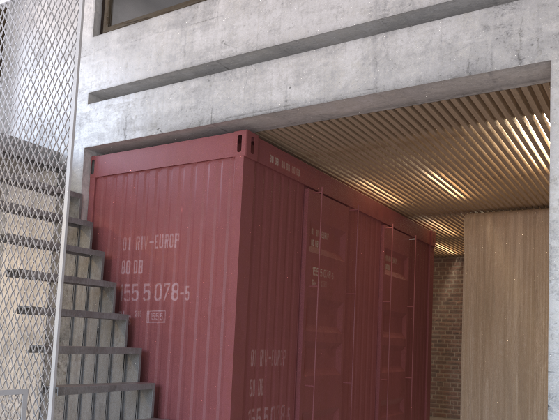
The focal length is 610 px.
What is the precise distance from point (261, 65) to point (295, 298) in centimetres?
212

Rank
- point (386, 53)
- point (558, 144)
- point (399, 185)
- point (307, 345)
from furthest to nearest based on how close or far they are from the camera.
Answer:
point (399, 185), point (307, 345), point (386, 53), point (558, 144)

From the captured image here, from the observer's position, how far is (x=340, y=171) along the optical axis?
6.58 m

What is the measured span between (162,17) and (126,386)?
3.37 m

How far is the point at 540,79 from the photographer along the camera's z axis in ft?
13.7

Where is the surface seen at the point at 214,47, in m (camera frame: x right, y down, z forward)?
(-0.56, -1.38, 5.53)

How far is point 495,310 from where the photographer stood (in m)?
7.48

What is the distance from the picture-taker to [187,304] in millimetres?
5292

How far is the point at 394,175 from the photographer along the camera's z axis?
21.7ft

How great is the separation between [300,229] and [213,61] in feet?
5.62

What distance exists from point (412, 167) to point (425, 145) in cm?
60

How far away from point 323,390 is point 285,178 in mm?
2169

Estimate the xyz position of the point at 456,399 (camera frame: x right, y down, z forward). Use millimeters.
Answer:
(3405, 3626, 11306)

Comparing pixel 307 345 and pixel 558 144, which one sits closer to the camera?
pixel 558 144

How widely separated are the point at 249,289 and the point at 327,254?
138 cm

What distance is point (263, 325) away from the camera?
532 centimetres

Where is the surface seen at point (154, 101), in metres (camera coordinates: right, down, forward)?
(-1.14, -0.97, 5.82)

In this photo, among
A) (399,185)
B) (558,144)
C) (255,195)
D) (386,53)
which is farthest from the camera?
(399,185)

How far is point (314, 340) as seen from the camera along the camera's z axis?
5.97m

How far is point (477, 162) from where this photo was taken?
6.00m

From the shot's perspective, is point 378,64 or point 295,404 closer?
point 378,64

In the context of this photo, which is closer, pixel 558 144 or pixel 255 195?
pixel 558 144

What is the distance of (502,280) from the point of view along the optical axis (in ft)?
24.7
